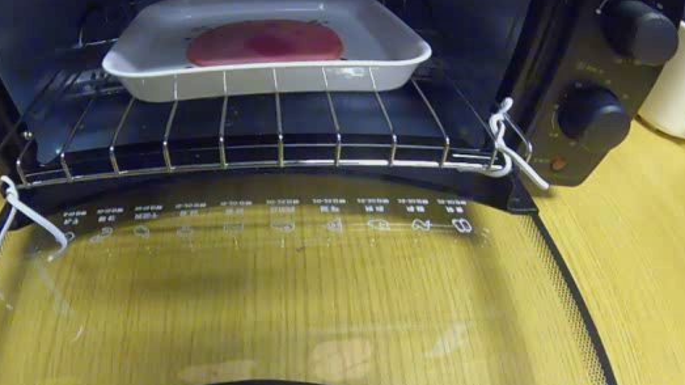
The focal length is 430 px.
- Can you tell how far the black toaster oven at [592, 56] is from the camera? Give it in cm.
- 17.1 cm
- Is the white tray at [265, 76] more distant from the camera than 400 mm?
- no
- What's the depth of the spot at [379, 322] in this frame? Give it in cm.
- 18.1 cm
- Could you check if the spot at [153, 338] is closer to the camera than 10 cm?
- no
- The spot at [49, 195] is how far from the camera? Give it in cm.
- 18.6 cm
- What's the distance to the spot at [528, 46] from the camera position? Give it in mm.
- 178 mm
